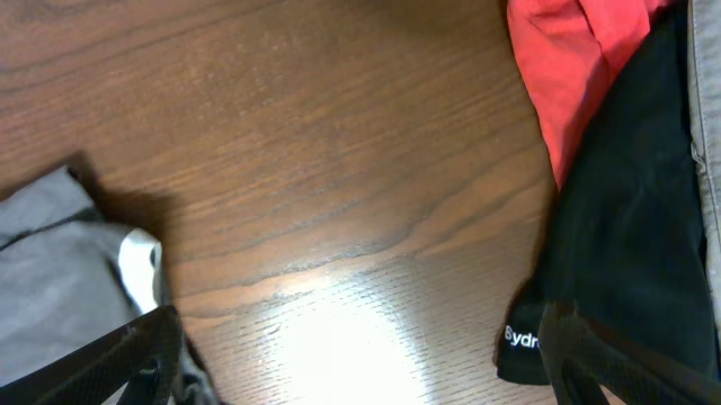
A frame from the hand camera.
Determine the lateral and vertical displacement of the end effector required to align it with the red-orange cloth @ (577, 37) in the gripper frame.
A) 136 millimetres to the left / 70 millimetres down
B) 136 millimetres to the right / 70 millimetres up
C) 136 millimetres to the left / 70 millimetres up
D) 136 millimetres to the right / 70 millimetres down
=> B
Before approaching the white logo, how far must I move horizontally and vertically to be lined up?
A) 117 millimetres to the left / 121 millimetres up
B) 117 millimetres to the right / 121 millimetres down
C) 117 millimetres to the left / 121 millimetres down
D) 117 millimetres to the right / 121 millimetres up
=> B
Is the black garment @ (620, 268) left or right of the robot hand?
A) right
B) left
=> A
remaining end effector advance to the black garment?
A) 129 millimetres
B) 13 millimetres
C) 60 millimetres
D) 27 millimetres
=> A
How much approach distance remains between the fingertips and the red-orange cloth?
A) 281 millimetres
B) 177 millimetres
=> B
